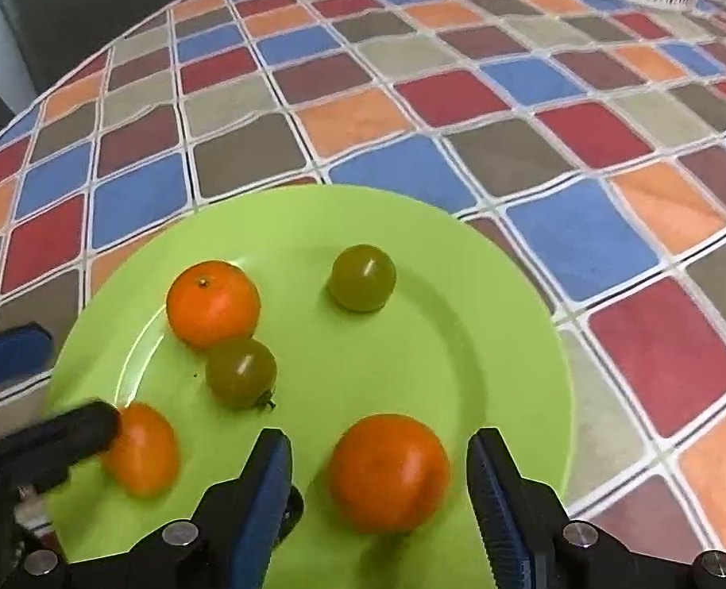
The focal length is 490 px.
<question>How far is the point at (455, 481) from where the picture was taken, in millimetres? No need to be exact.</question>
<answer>roughly 163mm</answer>
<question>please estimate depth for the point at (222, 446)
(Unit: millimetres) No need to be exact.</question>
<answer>roughly 184mm</answer>
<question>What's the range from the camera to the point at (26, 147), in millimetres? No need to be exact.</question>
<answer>roughly 363mm</answer>
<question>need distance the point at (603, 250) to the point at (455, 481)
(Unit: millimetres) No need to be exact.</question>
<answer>roughly 147mm</answer>
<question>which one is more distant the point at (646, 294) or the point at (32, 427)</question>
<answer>the point at (646, 294)</answer>
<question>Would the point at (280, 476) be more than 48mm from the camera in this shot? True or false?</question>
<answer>true</answer>
